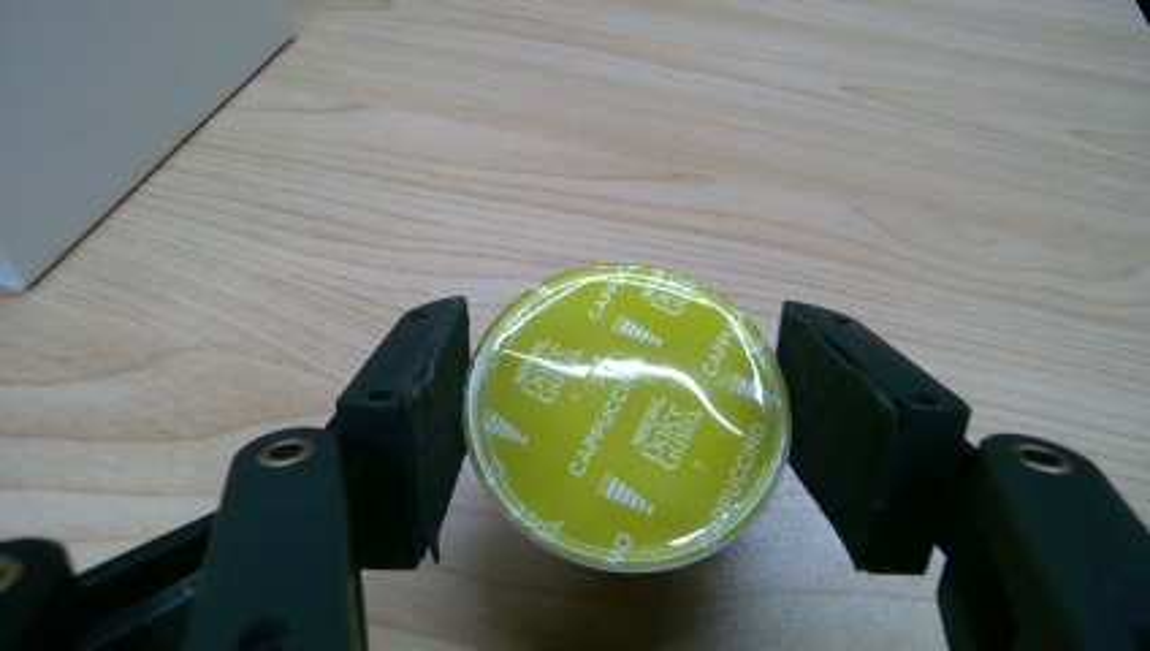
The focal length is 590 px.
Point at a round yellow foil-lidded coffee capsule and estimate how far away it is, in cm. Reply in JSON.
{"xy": [627, 413], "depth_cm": 8.9}
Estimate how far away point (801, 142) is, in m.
0.19
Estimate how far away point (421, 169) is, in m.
0.18
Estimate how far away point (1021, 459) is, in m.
0.07
